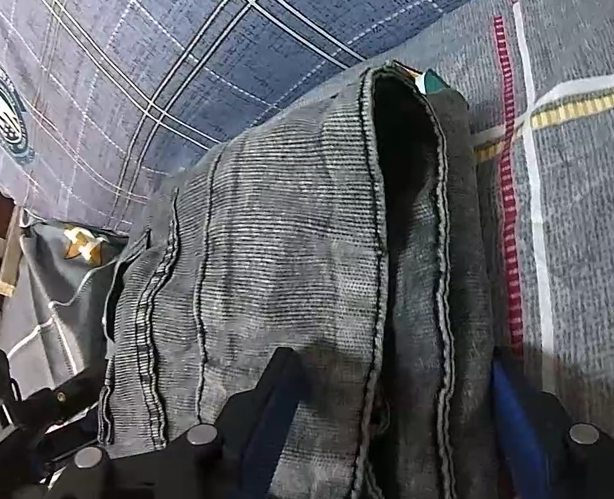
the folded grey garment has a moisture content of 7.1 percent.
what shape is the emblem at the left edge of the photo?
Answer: it looks round, though it's partly cut off by the edge.
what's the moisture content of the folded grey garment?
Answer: its moisture content is 7.1 percent.
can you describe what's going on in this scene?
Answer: a folded dark grey garment with thick stitched seams lies on patterned fabric, with blue plaid cloth behind it. the black and blue fingers of a gripper reach in from the bottom of the photo. grey fabric with red, white and yellow stripes shows on the right.
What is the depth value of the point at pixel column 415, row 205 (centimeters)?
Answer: 11.6 centimetres
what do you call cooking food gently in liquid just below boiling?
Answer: simmering
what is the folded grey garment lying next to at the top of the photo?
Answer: it's lying next to a blue plaid fabric item that looks like a pillow.
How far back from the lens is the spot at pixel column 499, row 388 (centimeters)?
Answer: 9.1 centimetres
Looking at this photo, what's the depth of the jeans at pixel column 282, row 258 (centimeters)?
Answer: 12.4 centimetres
